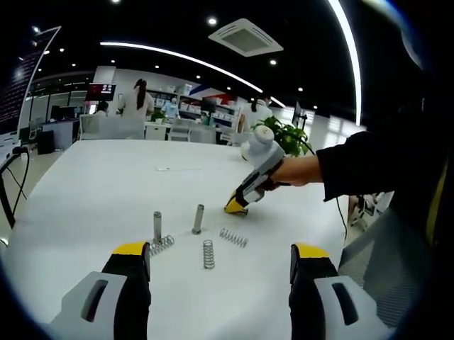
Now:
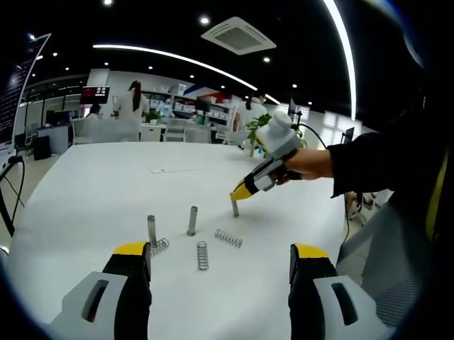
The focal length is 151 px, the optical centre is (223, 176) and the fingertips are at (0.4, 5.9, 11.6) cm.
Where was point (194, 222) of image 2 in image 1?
[199, 220]
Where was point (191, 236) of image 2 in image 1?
[196, 234]
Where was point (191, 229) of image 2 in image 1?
[197, 228]
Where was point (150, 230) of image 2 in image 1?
[156, 227]
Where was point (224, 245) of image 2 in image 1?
[229, 244]
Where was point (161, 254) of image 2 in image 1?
[166, 251]
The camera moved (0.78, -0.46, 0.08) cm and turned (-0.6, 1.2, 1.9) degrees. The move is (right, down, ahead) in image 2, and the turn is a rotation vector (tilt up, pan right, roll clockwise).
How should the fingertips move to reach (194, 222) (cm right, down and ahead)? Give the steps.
Match in image 1: (199, 220)
Lens distortion: small
With the camera's turn undone = (199, 220) rotated by (0.6, -1.2, -1.9) degrees = (197, 219)
Disparity in x = 197 − 194 = 3 px, too small to triangulate
Depth ≈ 24.7 cm
Right of the camera ≈ -5.0 cm
Down from the camera ≈ 7.8 cm
Offset = (right, down, depth) − fingertips = (-5.0, 7.8, 24.7) − (0.4, 5.9, 11.6) = (-5.4, 1.9, 13.1) cm
Would the fingertips close on that exact spot? no
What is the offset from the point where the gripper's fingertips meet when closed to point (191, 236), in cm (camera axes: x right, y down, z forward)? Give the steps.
Match in image 1: (196, 234)
Lens distortion: small
With the camera's turn undone = (196, 234) rotated by (0.6, -1.2, -1.9) degrees = (195, 233)
Disparity in x = 195 − 191 = 4 px, too small to triangulate
Depth ≈ 25.3 cm
Right of the camera ≈ -5.8 cm
Down from the camera ≈ 10.8 cm
Offset = (right, down, depth) − fingertips = (-5.8, 10.8, 25.3) − (0.4, 5.9, 11.6) = (-6.2, 4.9, 13.7) cm
Would the fingertips close on that exact spot? no
